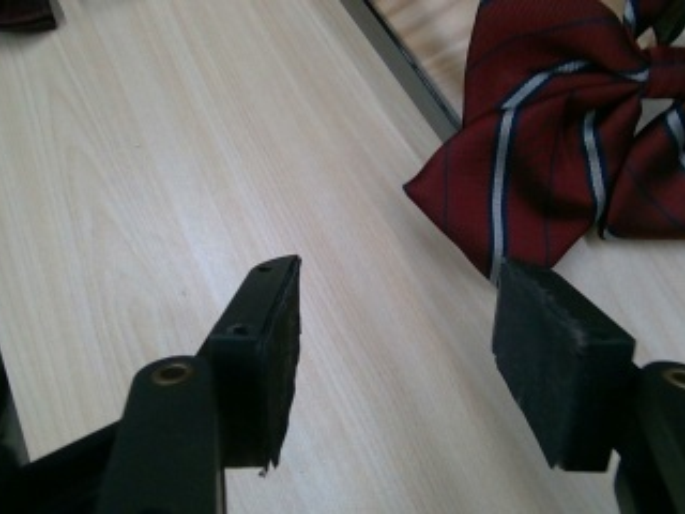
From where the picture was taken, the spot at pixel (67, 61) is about 26 cm away.
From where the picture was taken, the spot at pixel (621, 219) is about 17 cm away.
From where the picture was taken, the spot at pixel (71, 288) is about 22 cm away.
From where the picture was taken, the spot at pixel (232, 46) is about 24 cm away.
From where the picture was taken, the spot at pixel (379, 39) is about 22 cm away.
